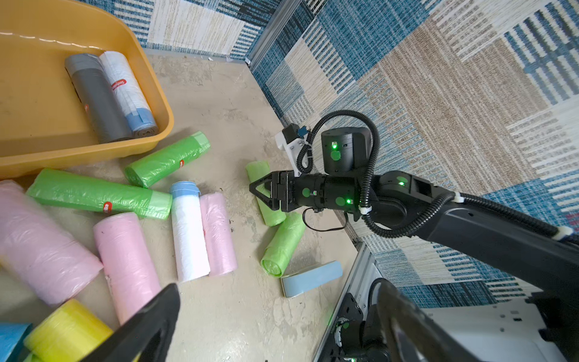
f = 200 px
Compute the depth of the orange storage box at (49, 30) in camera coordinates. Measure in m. around 0.315 m
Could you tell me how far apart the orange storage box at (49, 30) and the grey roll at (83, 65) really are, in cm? around 8.3 cm
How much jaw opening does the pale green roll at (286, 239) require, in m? around 0.051 m
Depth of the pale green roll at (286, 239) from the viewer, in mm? around 419 mm
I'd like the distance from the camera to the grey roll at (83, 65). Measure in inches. around 12.1 in
